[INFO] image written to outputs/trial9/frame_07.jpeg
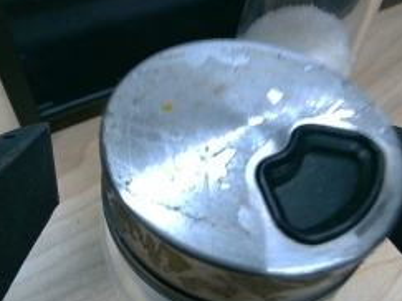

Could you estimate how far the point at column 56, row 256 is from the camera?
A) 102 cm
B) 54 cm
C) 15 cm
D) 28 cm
C
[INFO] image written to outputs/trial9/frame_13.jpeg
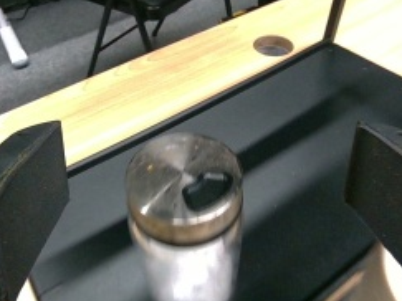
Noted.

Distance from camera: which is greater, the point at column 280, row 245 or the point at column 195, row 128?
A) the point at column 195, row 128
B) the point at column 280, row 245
A
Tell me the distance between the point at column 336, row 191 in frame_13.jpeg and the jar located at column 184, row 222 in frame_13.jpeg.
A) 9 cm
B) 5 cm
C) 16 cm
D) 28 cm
C
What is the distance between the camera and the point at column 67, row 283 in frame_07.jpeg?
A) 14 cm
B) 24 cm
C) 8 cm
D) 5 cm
A
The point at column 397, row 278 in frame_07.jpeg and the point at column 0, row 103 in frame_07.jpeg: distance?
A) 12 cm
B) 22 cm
B
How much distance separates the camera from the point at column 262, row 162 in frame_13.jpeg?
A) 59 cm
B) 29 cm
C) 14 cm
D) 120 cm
B
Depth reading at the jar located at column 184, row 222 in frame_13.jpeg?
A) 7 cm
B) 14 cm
B
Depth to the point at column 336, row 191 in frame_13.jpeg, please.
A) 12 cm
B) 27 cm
B
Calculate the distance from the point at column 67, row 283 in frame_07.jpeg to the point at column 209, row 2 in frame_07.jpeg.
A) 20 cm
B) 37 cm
A
